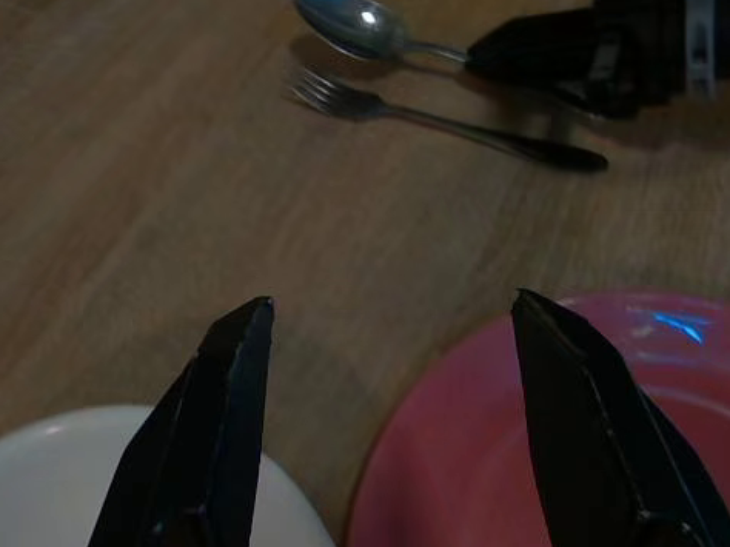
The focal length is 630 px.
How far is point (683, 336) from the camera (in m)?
0.237
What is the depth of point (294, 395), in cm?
25.5
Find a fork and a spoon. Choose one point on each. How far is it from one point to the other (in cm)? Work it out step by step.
Fork: at (324, 93), depth ≈ 34.9 cm
Spoon: at (354, 23), depth ≈ 33.6 cm
Gap in the image plane ≈ 3.8 cm
Depth gap = 34.9 - 33.6 = 1.3 cm
Total distance = sqrt(gap in the image plane^2 + depth gap^2) = sqrt(3.8^2 + 1.3^2) = 4.0 cm
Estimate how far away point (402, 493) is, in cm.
21.5
